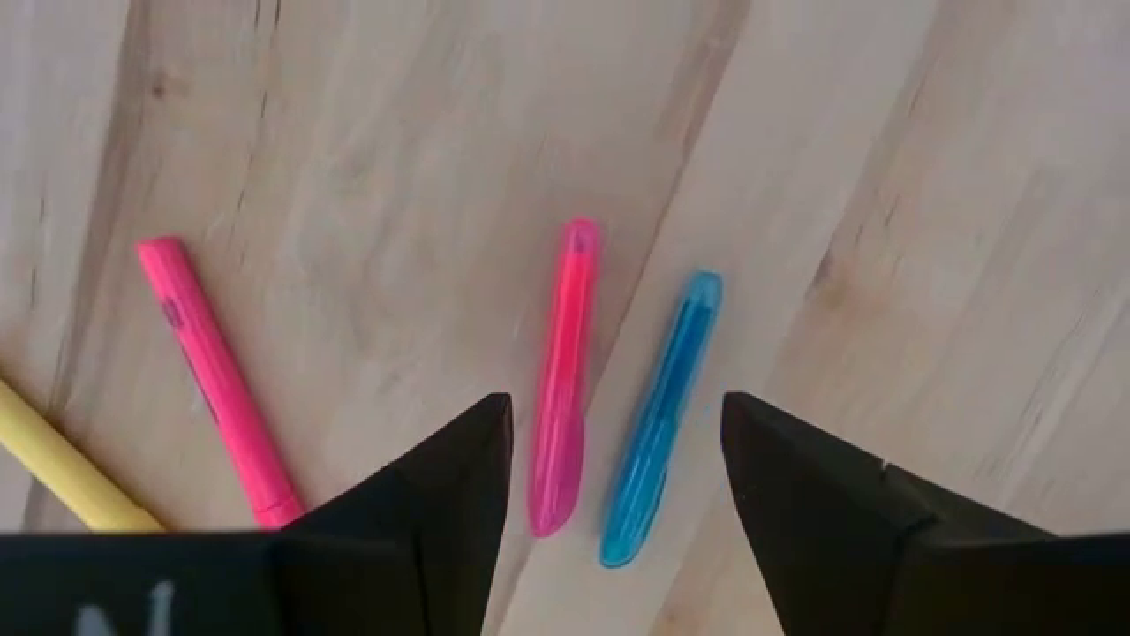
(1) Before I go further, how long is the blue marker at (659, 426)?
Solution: 8.9 centimeters
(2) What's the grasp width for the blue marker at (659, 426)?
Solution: 1.2 centimeters
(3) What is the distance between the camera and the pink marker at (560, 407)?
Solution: 15.4 centimeters
